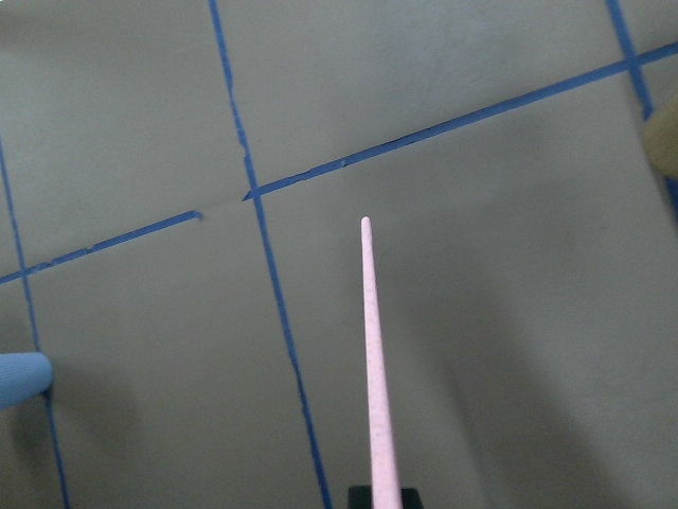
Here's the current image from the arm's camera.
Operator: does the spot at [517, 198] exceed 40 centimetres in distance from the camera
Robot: Yes
